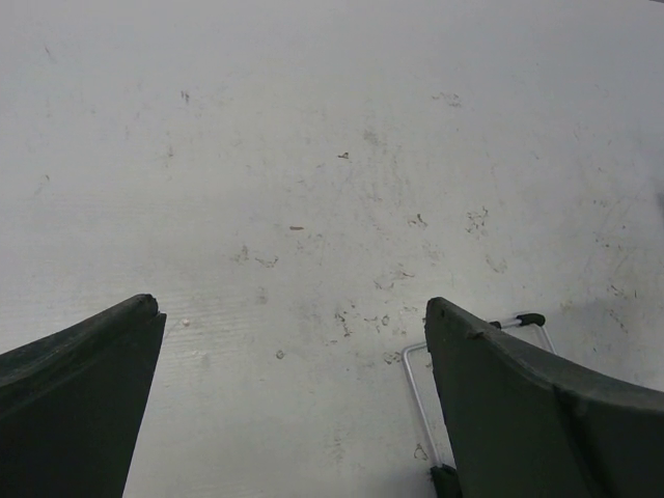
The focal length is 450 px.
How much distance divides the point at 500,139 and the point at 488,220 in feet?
0.346

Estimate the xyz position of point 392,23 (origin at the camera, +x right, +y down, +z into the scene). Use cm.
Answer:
(6.8, -25.4, 51.0)

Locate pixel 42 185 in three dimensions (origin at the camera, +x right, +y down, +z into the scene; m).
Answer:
(-0.225, -0.049, 0.333)

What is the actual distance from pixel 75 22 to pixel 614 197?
0.600 meters

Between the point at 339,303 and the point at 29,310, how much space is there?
23.7cm

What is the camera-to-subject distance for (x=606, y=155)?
1.853 feet

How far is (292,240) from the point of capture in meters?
0.390

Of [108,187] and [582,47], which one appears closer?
[108,187]

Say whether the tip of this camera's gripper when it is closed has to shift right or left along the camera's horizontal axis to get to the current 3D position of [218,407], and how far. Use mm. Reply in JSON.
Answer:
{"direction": "left", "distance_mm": 71}

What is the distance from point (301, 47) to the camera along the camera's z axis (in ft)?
1.502

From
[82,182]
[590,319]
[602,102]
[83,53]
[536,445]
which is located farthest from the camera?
[602,102]

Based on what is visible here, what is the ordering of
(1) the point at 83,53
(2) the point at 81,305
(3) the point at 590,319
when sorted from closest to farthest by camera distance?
(2) the point at 81,305
(1) the point at 83,53
(3) the point at 590,319

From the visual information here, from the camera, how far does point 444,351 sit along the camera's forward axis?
0.130 meters

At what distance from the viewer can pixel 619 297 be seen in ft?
1.643

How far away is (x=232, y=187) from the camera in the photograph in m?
0.387

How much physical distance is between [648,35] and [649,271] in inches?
14.89

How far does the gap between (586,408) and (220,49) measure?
1.452ft

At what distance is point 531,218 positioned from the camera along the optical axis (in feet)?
1.614

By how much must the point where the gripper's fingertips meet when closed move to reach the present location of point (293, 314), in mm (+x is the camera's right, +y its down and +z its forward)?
(-19, 36, 222)

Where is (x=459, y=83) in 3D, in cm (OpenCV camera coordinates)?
(14.3, -18.7, 51.7)

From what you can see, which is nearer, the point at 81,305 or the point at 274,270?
the point at 81,305

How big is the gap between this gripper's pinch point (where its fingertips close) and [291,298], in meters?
0.227

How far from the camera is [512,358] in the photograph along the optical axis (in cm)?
9.3

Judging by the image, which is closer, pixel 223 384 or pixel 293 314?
pixel 223 384

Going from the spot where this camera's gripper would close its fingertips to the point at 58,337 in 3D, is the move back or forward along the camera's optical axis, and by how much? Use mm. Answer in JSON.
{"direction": "back", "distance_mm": 49}

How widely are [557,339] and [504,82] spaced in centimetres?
30.1

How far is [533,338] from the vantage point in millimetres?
443
